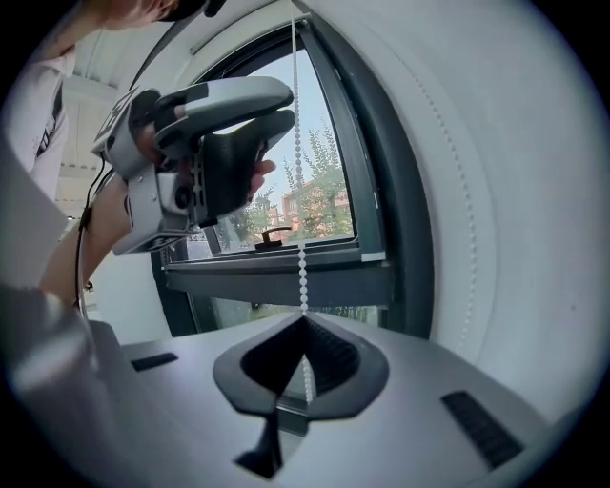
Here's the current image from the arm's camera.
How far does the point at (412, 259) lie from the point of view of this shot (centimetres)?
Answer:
13.3 cm.
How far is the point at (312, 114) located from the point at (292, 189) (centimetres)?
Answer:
25.3 cm.
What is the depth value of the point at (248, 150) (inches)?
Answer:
4.3 in.
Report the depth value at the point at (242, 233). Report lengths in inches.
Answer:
22.4 in.
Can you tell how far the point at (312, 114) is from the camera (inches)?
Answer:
14.5 in.
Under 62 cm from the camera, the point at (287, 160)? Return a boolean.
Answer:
True
